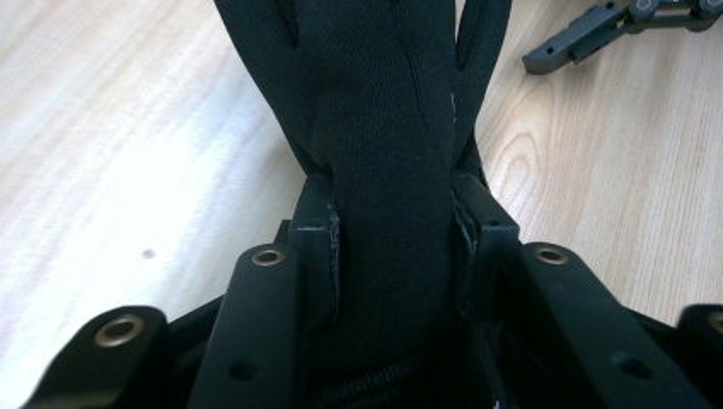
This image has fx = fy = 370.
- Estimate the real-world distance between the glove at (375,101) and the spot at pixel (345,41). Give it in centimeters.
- ~1.5cm
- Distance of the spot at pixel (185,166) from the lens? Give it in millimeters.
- Estimated at 150mm.
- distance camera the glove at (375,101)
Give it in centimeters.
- Maybe 8.4cm.
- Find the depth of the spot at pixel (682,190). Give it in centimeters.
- Close to 18.3cm.
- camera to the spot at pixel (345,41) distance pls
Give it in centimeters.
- Around 8.2cm.
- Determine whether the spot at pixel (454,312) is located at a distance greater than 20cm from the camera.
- no
